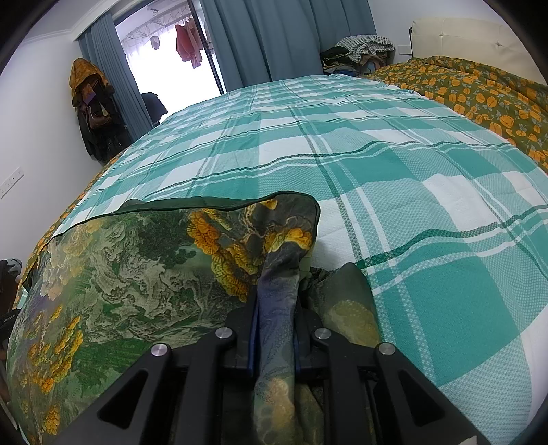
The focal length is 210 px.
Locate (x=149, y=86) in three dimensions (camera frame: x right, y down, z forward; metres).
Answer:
(-1.674, -2.064, 1.993)

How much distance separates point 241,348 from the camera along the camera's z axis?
0.226 ft

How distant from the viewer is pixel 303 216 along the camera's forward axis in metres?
0.121

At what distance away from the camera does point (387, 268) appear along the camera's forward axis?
119mm

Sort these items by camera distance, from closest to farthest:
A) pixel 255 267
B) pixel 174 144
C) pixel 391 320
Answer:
pixel 391 320 → pixel 255 267 → pixel 174 144

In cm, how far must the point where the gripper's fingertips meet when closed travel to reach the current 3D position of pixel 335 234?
6.5

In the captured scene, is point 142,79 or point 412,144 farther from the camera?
point 142,79

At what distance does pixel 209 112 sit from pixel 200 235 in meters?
0.862

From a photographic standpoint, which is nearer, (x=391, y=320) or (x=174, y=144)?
(x=391, y=320)

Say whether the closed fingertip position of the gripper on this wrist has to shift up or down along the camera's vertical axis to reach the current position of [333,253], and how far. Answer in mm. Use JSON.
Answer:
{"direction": "up", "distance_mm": 25}

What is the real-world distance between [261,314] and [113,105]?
2.653 meters

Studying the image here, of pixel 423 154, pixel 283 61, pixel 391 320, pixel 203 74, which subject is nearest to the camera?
pixel 391 320

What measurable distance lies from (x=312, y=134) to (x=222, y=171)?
0.161 m

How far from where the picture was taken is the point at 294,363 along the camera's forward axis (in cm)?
6.6

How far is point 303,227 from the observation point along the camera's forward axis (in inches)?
4.55

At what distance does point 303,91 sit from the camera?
0.692m

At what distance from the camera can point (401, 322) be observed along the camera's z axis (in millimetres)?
92

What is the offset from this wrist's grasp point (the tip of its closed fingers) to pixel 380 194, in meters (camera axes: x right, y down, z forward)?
(0.098, -0.075, 0.042)

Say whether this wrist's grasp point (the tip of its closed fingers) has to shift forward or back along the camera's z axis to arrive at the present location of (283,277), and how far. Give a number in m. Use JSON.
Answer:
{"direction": "back", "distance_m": 0.028}

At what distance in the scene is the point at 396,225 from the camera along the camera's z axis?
5.55 inches

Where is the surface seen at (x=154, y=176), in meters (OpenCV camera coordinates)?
(-0.233, -0.121, 0.364)

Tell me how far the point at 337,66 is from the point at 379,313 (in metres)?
2.213

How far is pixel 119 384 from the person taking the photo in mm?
41

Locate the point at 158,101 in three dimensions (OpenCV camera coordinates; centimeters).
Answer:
(-151.0, -180.2, 209.7)

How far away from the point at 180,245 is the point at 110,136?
2525 millimetres

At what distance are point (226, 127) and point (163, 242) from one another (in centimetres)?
45.9

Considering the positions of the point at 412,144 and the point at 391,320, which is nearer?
the point at 391,320
